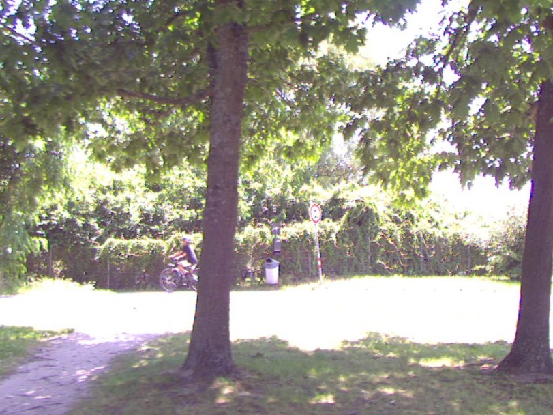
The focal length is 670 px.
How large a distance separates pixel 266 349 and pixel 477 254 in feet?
64.8

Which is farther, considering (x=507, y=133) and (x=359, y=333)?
(x=359, y=333)

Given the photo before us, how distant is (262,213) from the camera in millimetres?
24155

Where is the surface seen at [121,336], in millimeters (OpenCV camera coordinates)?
(-2246, 1791, 9549)

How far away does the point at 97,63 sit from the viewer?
667 cm

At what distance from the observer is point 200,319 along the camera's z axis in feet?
21.9

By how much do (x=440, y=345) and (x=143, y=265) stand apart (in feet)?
48.5

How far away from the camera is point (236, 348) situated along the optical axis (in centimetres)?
827

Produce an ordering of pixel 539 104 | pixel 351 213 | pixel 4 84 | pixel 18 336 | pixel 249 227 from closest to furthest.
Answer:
1. pixel 4 84
2. pixel 539 104
3. pixel 18 336
4. pixel 249 227
5. pixel 351 213

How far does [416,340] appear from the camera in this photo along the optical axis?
30.9ft

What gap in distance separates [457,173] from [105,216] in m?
16.3

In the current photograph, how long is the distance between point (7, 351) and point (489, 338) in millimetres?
6753

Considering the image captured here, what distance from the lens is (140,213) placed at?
24186mm

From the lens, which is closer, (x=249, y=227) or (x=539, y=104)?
(x=539, y=104)

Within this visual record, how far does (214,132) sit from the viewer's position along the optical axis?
6.81 m

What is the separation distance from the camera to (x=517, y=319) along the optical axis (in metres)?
7.55

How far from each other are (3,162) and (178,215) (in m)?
8.30

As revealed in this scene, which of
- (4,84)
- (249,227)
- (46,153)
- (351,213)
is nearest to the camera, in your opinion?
(4,84)

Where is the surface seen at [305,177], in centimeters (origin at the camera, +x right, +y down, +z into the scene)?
(115, -118, 2785)

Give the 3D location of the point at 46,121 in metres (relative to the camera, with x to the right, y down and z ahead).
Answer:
(-2.53, -0.91, 7.32)

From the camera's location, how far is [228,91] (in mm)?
6863

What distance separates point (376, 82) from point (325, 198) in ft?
47.1

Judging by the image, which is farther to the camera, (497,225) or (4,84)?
(497,225)
